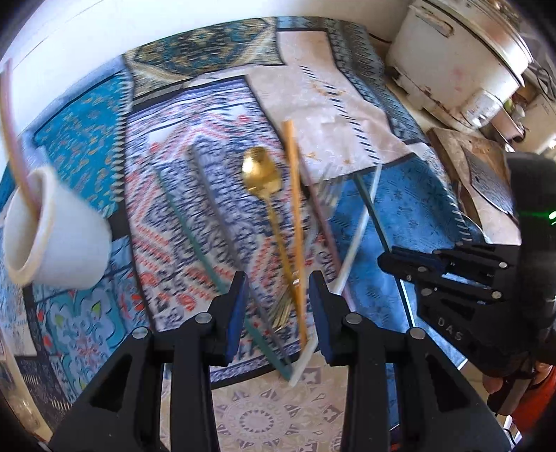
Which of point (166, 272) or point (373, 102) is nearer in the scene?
point (166, 272)

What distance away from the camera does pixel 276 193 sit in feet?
0.651

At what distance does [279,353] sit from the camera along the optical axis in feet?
0.509

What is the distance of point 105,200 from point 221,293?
0.524 feet

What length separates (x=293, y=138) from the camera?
0.698 feet

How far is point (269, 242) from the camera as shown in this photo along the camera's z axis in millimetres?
184

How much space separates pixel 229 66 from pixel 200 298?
1.019 ft

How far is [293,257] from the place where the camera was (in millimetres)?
182

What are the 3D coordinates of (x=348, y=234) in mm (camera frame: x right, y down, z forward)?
(66, 8, 195)

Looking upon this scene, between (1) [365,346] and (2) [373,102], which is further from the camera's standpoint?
(2) [373,102]

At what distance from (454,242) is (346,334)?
0.802ft

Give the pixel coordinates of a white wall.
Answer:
(85, 31)

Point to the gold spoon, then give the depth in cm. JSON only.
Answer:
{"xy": [262, 172], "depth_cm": 18.8}

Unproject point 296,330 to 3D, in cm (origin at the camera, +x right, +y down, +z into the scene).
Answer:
(1.5, 8.6, 16.3)

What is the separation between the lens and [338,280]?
0.173 metres

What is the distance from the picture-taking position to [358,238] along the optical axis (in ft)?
0.621

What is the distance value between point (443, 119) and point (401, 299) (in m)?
0.320

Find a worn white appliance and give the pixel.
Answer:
(455,56)

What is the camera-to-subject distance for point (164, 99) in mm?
224

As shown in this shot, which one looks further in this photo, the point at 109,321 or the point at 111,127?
the point at 111,127
